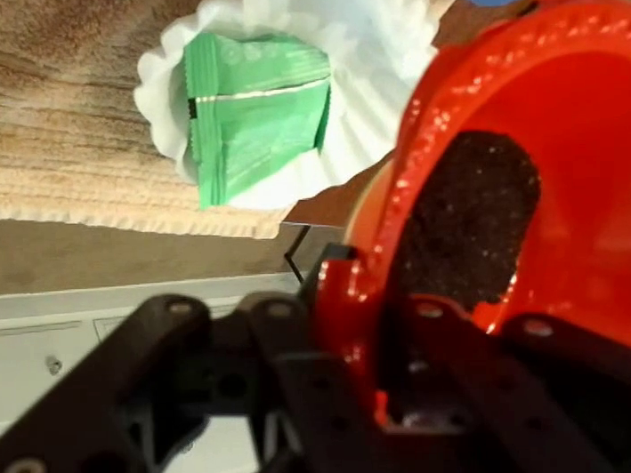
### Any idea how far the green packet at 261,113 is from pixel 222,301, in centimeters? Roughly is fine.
178 cm

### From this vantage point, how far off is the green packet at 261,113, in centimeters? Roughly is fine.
32 cm

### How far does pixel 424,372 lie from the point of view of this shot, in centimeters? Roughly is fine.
12 cm

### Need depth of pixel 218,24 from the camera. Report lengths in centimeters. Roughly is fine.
28 cm

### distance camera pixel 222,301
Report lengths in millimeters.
2056 mm

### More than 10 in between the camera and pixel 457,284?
nope

